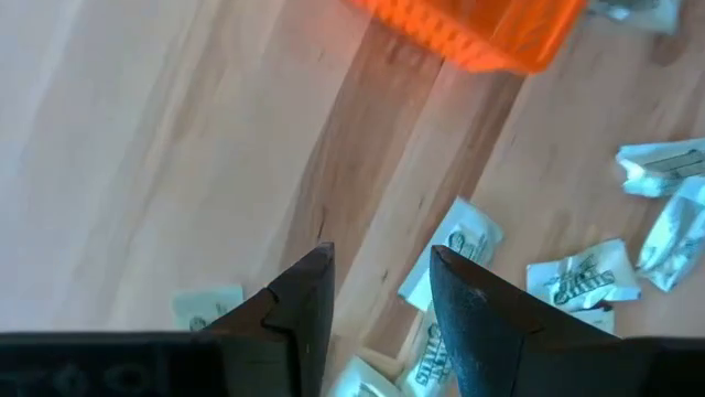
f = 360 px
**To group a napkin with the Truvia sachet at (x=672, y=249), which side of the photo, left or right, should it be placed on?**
right

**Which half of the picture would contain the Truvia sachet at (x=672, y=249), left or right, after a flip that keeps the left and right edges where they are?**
right

